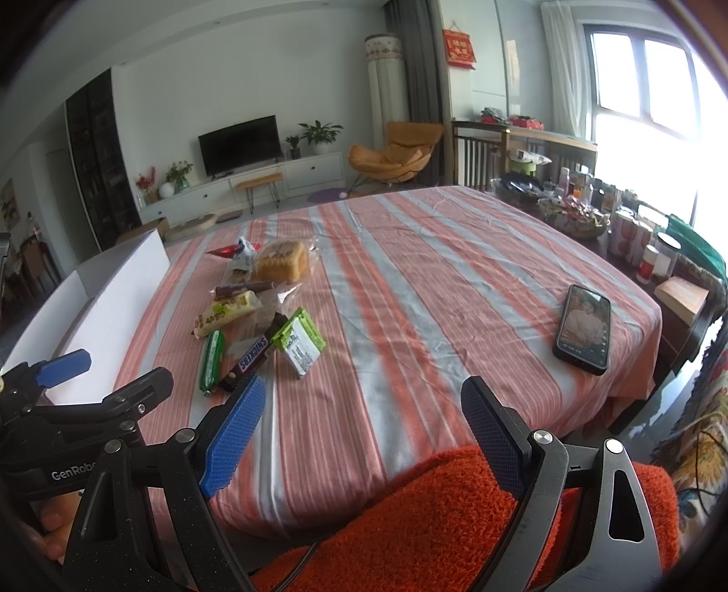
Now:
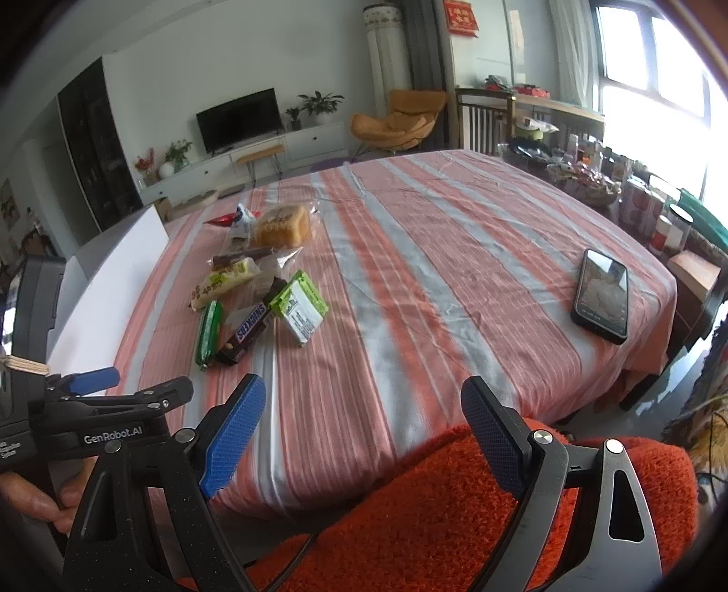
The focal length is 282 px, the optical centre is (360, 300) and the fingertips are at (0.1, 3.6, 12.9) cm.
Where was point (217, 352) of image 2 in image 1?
[220, 380]
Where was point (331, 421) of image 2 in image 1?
[327, 447]
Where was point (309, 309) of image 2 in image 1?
[307, 344]
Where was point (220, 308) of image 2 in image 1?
[222, 338]
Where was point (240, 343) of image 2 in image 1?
[243, 373]
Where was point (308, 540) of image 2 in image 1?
[308, 551]
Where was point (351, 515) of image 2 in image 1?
[346, 529]
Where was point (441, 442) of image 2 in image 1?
[427, 466]
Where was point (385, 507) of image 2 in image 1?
[377, 521]
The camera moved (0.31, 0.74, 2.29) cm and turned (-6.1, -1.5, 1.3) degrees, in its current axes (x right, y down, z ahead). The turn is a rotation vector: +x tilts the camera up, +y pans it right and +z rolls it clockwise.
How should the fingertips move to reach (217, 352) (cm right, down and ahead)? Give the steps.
In image 1: (220, 380)
Lens distortion: too large to triangulate
Depth by eye ~ 24.6 cm
Right of the camera ~ -13.9 cm
Down from the camera ~ 5.0 cm
Offset = (right, down, depth) - fingertips = (-13.9, 5.0, 24.6) - (0.1, 3.6, 12.9) = (-14.0, 1.4, 11.7) cm
Would the fingertips close on that exact spot? no
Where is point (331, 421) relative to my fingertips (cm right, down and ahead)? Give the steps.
In image 1: (327, 447)
Lens distortion: too large to triangulate
Depth by eye ~ 19.9 cm
Right of the camera ~ -2.2 cm
Down from the camera ~ 9.2 cm
Offset = (right, down, depth) - fingertips = (-2.2, 9.2, 19.9) - (0.1, 3.6, 12.9) = (-2.3, 5.6, 7.0) cm
Would the fingertips close on that exact spot? no
